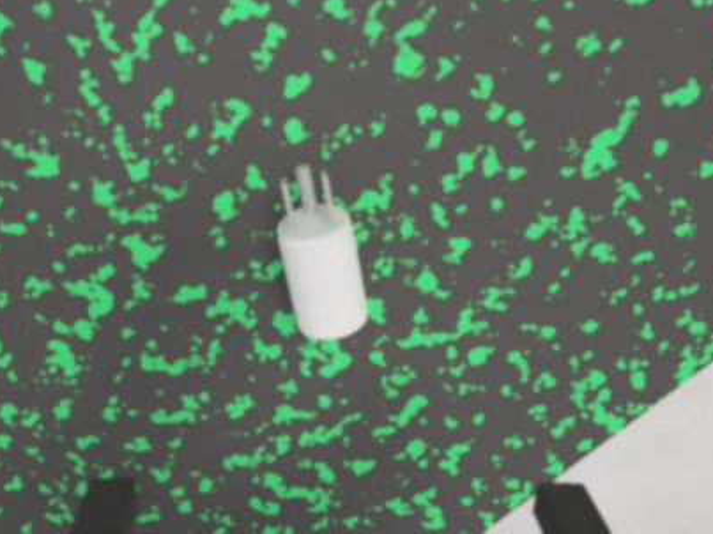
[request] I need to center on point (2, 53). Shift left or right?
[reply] Left.
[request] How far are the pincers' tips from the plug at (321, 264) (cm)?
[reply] 8.3 cm.
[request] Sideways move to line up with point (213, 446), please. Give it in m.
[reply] 0.039 m left.
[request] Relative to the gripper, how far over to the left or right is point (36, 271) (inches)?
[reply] 4.0 in left.
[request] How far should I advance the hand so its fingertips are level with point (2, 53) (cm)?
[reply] 11.3 cm.
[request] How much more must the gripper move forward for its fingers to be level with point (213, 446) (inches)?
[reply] 4.4 in.
